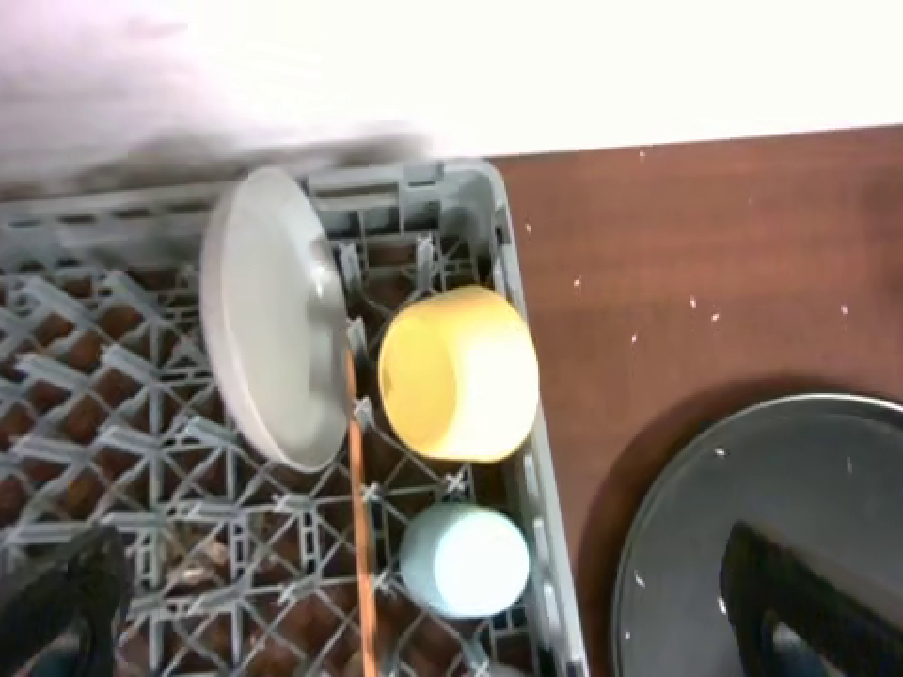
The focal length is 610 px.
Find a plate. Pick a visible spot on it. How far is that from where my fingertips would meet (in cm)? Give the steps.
Where the fingertips would meet: at (424, 556), depth ≈ 9.5 cm
Plate: at (275, 322), depth ≈ 39.9 cm
Ahead = object depth − fingertip depth = 39.9 − 9.5 = 30.4 cm
Right of the fingertips ≈ -10.0 cm
Down from the fingertips ≈ -4.5 cm
Straight-line distance = √(ahead² + right² + down²) = √(30.4² + (-10.0)² + (-4.5)²) = 32.3 cm
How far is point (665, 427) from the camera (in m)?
0.478
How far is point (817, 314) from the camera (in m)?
0.508
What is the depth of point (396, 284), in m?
0.499
